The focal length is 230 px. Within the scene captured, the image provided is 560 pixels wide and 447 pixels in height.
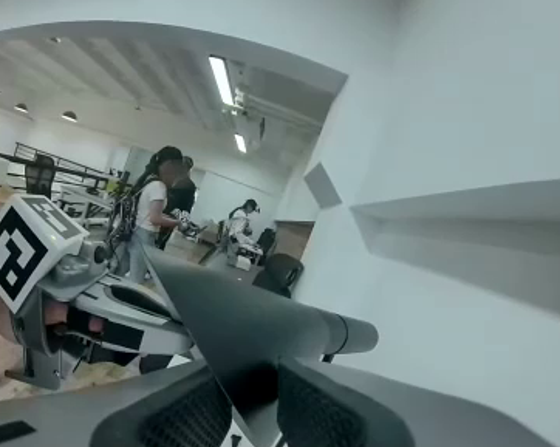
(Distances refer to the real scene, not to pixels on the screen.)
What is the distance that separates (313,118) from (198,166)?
3.194 metres

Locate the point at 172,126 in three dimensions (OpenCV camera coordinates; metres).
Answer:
(-2.467, -2.325, 4.963)

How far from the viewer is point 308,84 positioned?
125.8cm

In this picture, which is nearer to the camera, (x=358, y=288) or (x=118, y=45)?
(x=358, y=288)

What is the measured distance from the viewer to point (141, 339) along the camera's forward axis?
15.1 centimetres

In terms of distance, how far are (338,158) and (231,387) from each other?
38.65 inches

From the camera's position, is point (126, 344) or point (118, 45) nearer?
point (126, 344)

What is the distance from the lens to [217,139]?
16.955 feet

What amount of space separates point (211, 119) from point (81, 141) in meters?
3.376

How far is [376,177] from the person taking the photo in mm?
798

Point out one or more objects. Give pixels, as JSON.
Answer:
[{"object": "shade", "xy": [232, 316]}]

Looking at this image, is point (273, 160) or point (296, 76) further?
point (273, 160)

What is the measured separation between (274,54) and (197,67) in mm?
3292

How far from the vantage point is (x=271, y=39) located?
102.4 cm

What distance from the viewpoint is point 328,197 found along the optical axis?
109.8 centimetres

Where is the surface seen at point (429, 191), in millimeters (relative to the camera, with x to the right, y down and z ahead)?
(335, -77, 484)

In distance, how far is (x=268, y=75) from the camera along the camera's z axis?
9.601ft

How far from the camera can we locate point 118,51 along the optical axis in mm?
3218
